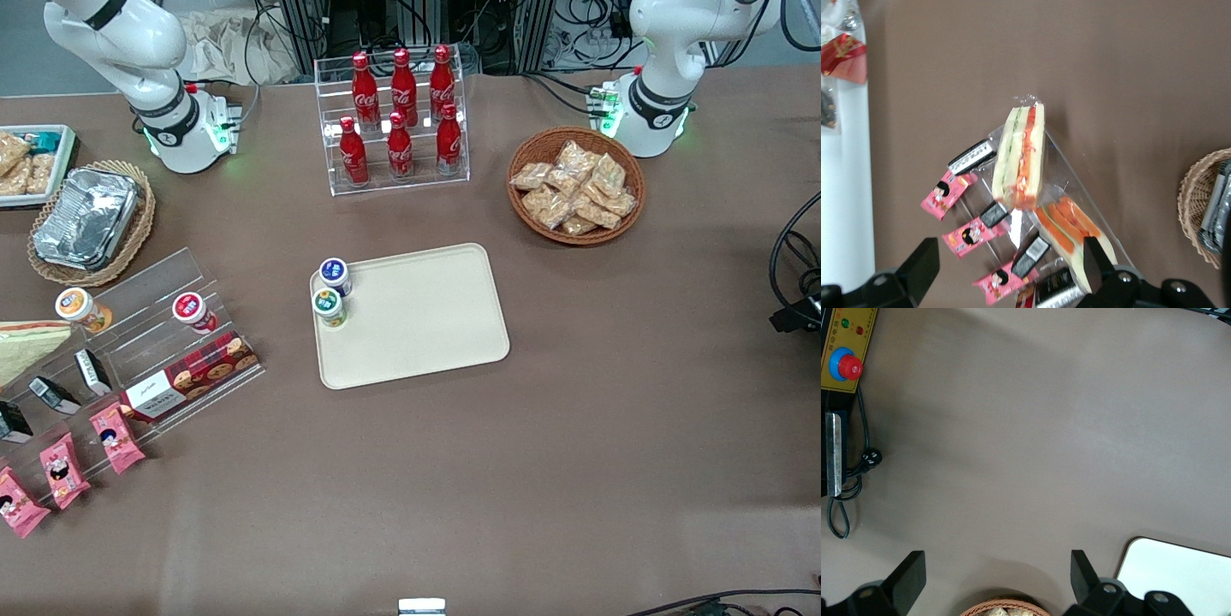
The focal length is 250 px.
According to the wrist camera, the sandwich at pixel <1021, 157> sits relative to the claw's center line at 3.3 cm up.
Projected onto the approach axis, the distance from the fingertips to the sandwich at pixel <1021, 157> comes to 13.0 cm.
